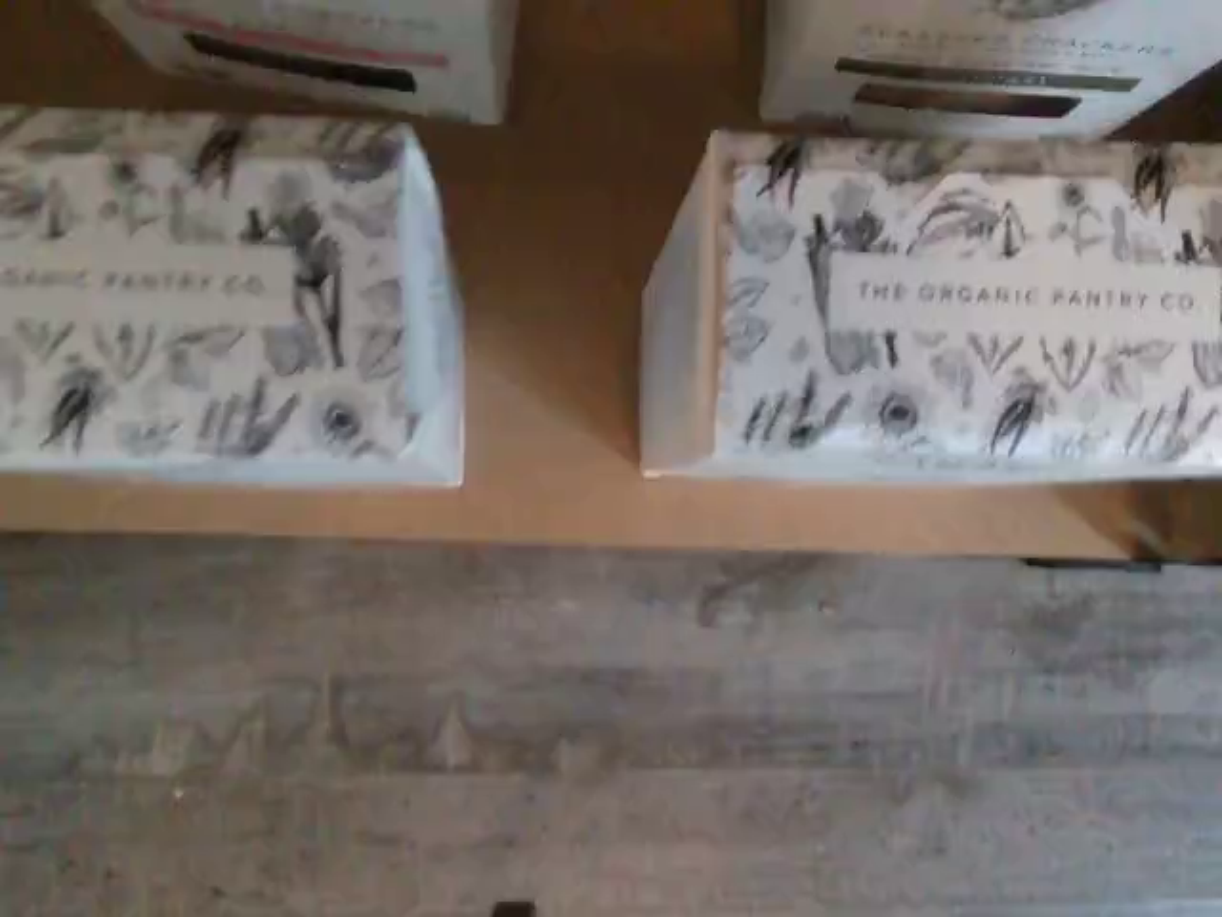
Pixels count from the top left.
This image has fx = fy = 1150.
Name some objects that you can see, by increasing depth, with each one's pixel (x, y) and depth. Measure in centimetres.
1. white patterned box: [184, 297]; 21.3 cm
2. white patterned box: [820, 310]; 22.1 cm
3. white patterned box: [445, 58]; 34.0 cm
4. white patterned box: [997, 69]; 34.8 cm

